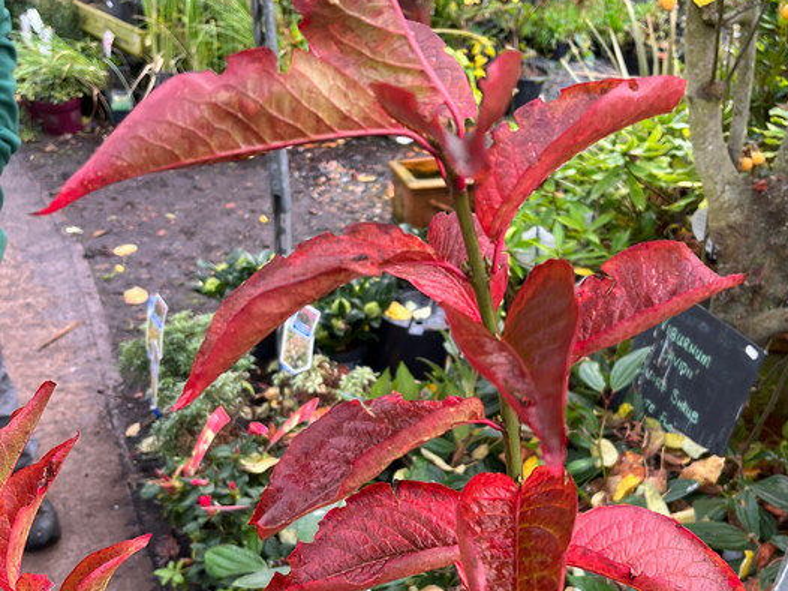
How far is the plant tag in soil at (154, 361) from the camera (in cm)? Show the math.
Edge pixels: (159, 295), (150, 409)
Real size: about 30.6 cm
Apparent size = sqrt((159 - 150)^2 + (409 - 295)^2) = 114 px
Focal length: about 910 px
Distance = focal length * real size / apparent size = 910 * 30.6 / 114 = 244.3 cm
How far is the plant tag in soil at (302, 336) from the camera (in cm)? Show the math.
Edge pixels: (305, 306), (293, 375)
Real size: about 18.2 cm
Apparent size = sqrt((305 - 293)^2 + (375 - 306)^2) = 70 px
Distance = focal length * real size / apparent size = 910 * 18.2 / 70 = 236.6 cm
